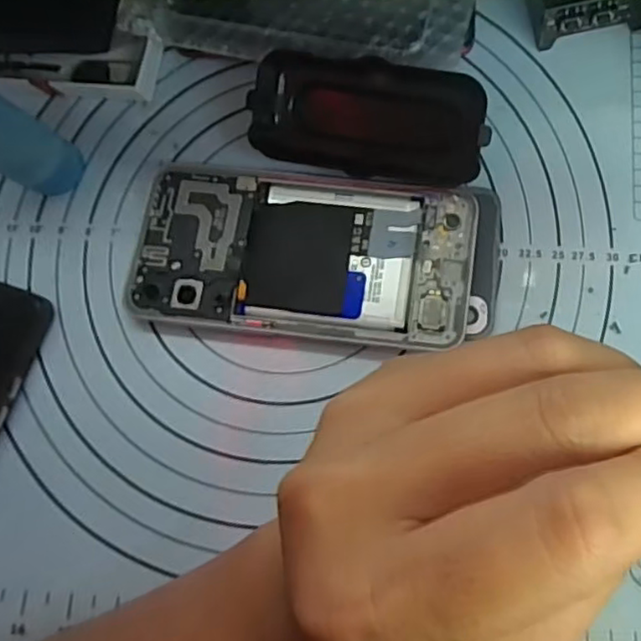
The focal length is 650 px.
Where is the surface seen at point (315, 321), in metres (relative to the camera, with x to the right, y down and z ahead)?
(0.000, -0.001, 0.305)

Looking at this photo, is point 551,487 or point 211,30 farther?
point 211,30

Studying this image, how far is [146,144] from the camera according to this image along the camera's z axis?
0.34m

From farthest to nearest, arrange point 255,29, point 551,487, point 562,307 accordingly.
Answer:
point 255,29
point 562,307
point 551,487

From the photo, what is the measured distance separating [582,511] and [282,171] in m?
0.24

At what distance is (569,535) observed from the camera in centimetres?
10.9

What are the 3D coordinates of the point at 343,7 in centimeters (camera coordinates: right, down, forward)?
(1.1, -15.6, 30.9)

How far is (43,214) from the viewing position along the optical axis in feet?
1.15

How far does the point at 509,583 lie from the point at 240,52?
283mm

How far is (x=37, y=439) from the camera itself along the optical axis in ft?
1.09

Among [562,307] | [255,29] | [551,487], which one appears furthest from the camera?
[255,29]

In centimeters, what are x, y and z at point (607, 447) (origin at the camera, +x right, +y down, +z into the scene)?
(5.8, 2.5, 12.6)

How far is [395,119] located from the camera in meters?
0.30

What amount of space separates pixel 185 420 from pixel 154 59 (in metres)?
0.18

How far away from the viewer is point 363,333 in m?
0.30

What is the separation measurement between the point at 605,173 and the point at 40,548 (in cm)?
30.6

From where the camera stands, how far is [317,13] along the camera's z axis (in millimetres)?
311

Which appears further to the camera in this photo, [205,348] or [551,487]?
[205,348]

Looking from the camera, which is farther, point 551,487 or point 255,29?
point 255,29

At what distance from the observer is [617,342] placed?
0.28 m

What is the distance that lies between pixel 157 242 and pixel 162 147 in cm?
5.3

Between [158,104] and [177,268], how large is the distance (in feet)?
0.30

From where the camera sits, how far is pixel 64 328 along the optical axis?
1.115 feet
